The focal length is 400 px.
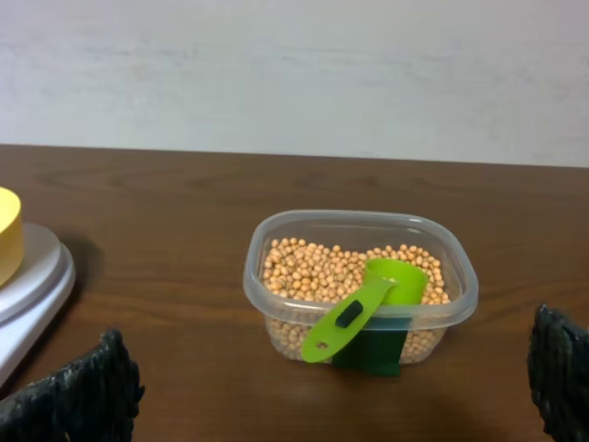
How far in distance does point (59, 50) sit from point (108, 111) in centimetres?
9.3

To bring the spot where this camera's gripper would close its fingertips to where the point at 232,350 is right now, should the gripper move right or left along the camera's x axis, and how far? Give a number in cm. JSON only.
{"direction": "left", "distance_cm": 5.2}

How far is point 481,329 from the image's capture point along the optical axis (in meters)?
0.324

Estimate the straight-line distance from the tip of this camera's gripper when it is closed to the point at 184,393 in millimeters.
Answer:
213

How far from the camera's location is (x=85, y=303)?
34.4cm

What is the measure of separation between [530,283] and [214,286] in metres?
0.303

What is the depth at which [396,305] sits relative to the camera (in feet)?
0.805

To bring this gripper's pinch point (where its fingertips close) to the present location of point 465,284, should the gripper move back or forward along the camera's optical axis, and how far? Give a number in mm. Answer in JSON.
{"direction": "forward", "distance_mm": 169}

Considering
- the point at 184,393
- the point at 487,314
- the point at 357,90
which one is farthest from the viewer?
the point at 357,90

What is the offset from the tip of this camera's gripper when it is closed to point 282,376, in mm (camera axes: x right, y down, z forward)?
(-13, 77, 192)

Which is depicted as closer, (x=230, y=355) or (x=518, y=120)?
(x=230, y=355)

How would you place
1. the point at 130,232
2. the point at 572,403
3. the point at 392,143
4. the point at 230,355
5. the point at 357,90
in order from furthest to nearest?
the point at 392,143, the point at 357,90, the point at 130,232, the point at 230,355, the point at 572,403

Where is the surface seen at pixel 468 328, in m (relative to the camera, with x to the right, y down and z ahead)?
(0.146, 0.090, 0.325)

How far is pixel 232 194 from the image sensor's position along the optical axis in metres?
0.509

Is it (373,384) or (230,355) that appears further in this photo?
(230,355)

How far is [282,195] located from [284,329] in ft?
0.883

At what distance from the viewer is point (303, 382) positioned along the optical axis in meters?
0.282

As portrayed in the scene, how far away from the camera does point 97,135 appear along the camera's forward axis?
61.1 cm

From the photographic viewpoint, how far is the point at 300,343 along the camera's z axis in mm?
268

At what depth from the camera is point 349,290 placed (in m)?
0.295

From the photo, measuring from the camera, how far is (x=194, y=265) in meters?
0.388

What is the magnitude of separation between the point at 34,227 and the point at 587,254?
558mm

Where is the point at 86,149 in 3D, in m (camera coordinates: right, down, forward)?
(-0.315, -0.109, 0.620)

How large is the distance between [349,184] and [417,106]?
16.0 cm

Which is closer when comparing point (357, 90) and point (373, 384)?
point (373, 384)

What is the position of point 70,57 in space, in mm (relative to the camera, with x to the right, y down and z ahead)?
(-303, -223, 553)

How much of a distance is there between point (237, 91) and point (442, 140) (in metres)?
0.313
